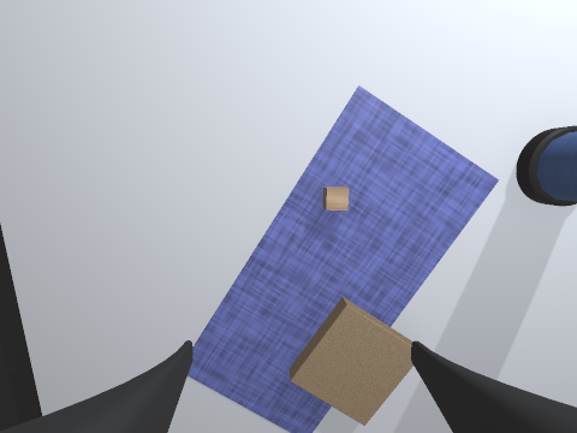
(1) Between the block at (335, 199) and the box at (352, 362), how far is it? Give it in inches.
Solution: 8.0 inches
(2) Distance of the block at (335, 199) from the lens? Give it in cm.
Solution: 35.0 centimetres
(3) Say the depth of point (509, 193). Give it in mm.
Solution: 386 millimetres
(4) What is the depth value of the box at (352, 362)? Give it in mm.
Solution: 382 millimetres
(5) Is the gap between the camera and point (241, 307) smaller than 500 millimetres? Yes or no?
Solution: yes
